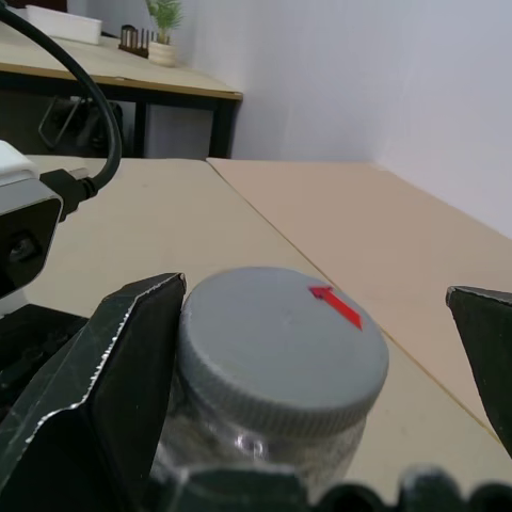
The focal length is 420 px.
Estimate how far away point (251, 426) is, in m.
0.072
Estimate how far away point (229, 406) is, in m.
0.072
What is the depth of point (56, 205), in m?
0.137
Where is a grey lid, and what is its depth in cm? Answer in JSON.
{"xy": [269, 354], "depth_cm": 7.8}
